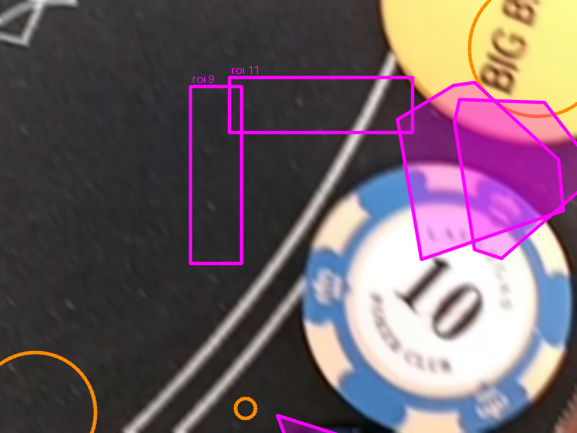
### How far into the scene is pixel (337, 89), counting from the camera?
0.11 m

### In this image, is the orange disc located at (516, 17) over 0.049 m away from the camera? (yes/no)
yes

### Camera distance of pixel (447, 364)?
0.10 m

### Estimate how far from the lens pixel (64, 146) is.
0.11 m

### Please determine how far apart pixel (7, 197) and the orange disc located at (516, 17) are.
0.09 m

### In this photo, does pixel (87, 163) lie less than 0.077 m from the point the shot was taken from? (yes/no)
no

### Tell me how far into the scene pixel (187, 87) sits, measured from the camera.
0.11 m

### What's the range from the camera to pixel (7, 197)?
0.11 m

